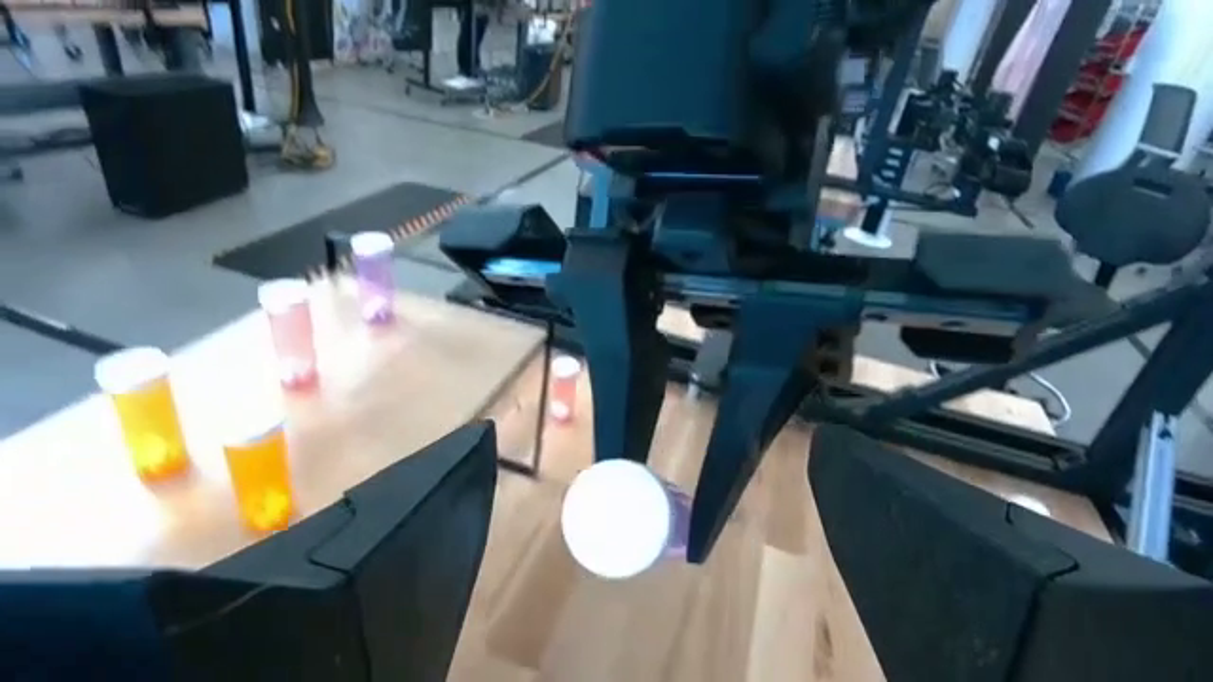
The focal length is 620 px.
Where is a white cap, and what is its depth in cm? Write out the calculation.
Location: (616, 514)
Edges: (616, 461), (616, 578)
Span in pixels = 578 − 461 = 117 px
Physical span ≈ 2.9 cm
Distance = focal length × physical span ÷ span in pixels = 620 × 2.9 ÷ 117 = 15.4 cm
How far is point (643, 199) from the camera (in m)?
0.187
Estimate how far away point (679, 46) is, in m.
0.139
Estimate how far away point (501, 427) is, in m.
0.606
